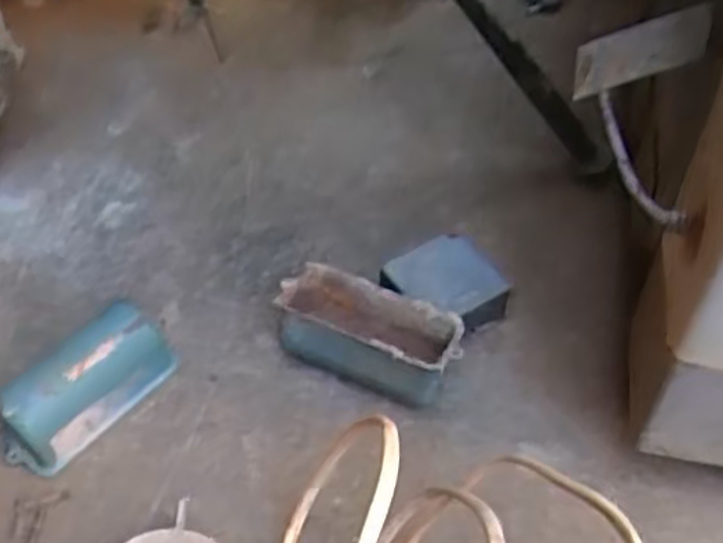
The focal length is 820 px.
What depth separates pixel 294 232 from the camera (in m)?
0.675

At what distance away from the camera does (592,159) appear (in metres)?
0.694

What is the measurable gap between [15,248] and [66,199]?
62mm

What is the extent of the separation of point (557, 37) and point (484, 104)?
3.60 inches

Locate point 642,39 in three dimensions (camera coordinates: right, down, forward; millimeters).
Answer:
(135, -111, 399)

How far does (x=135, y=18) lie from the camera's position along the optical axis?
941 mm

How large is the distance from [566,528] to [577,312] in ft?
0.560

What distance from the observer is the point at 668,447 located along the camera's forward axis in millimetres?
485

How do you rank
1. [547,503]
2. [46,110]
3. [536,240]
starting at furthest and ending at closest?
[46,110]
[536,240]
[547,503]

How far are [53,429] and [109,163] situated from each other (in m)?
0.305

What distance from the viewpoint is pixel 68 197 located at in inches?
28.37

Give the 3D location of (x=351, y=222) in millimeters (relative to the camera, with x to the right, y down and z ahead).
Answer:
(-8, -40, 681)

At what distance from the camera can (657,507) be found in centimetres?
51.5

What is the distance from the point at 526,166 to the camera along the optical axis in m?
0.717

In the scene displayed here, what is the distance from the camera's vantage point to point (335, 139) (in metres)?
0.752

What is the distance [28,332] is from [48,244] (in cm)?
9.2

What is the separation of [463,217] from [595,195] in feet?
0.359

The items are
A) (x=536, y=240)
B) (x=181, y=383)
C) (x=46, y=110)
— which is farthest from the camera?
(x=46, y=110)

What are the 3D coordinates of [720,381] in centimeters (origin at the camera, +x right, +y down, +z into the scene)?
(18.4, 5.6, 42.6)

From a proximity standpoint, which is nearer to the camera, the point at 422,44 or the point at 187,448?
the point at 187,448

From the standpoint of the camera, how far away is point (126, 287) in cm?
65.0

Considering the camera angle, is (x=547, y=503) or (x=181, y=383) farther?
(x=181, y=383)

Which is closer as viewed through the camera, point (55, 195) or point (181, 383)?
point (181, 383)
